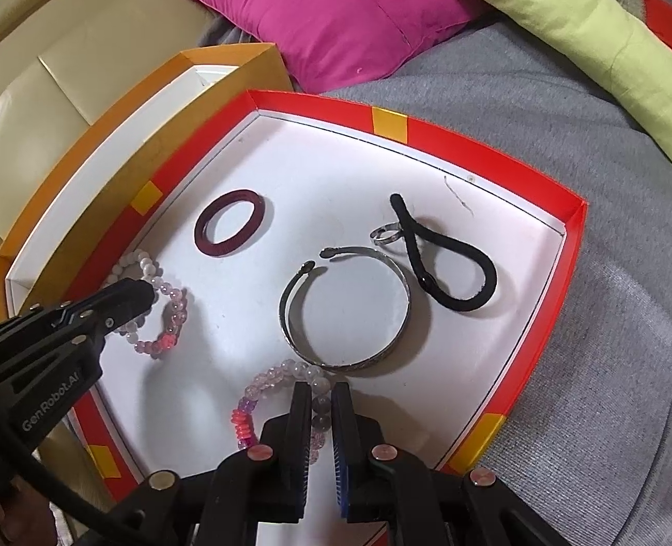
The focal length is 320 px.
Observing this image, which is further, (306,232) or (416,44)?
(416,44)

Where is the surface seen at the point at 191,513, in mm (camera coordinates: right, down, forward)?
(-34, 57, 54)

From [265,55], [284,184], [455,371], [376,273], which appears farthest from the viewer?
[265,55]

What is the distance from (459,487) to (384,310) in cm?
8.9

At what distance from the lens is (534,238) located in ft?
0.478

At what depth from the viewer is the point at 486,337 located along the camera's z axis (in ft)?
0.422

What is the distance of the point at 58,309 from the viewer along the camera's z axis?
0.402 feet

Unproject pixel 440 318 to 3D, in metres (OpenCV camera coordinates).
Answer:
(0.047, 0.020, 0.137)

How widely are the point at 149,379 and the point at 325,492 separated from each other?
0.402ft

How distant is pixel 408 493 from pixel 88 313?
5.79 inches

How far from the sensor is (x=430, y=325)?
0.448ft

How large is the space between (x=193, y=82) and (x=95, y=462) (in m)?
0.386

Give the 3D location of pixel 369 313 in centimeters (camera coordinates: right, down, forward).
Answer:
(1.5, 1.9, 14.5)

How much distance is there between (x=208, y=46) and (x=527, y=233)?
1.512 ft

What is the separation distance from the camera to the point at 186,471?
0.128 m

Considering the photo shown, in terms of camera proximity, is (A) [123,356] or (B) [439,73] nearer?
(A) [123,356]

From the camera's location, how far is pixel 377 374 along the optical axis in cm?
13.1

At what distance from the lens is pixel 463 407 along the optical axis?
11.7 centimetres

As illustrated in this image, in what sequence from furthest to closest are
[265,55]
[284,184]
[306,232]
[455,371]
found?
[265,55], [284,184], [306,232], [455,371]

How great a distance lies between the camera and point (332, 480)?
0.113 m

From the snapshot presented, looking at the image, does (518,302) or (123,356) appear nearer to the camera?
(518,302)

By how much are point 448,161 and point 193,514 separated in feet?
0.652

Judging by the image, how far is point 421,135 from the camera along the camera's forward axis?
171 mm
